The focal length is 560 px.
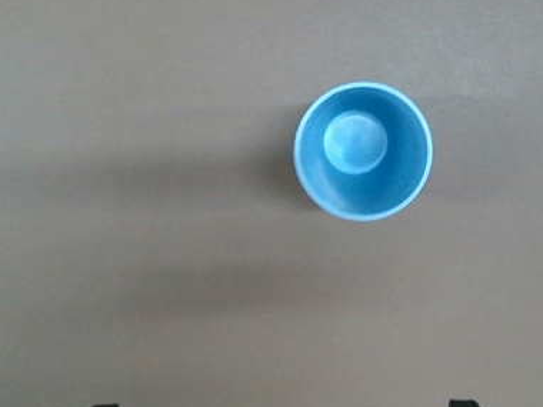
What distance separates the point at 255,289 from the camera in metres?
0.438

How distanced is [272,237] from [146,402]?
0.576 feet

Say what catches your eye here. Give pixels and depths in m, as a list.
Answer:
- cup (366, 149): 0.410 m

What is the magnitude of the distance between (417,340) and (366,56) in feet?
0.734

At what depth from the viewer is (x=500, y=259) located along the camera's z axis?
41.2 cm

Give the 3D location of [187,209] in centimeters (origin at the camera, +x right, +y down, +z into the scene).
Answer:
(-6.4, 0.4, 43.3)

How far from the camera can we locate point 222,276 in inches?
17.28

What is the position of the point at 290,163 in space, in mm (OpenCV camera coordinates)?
(15, -30, 419)

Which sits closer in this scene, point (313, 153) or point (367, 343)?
point (313, 153)

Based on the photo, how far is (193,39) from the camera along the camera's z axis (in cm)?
41.2

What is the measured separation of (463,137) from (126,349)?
0.314 metres

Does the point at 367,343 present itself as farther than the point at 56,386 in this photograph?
No

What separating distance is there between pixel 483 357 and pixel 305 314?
0.147m

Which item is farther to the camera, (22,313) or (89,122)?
(22,313)

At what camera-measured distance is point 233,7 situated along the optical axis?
1.329ft

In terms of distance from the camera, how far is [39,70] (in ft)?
1.405

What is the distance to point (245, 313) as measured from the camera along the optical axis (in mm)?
442

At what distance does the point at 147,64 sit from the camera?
41.9 cm
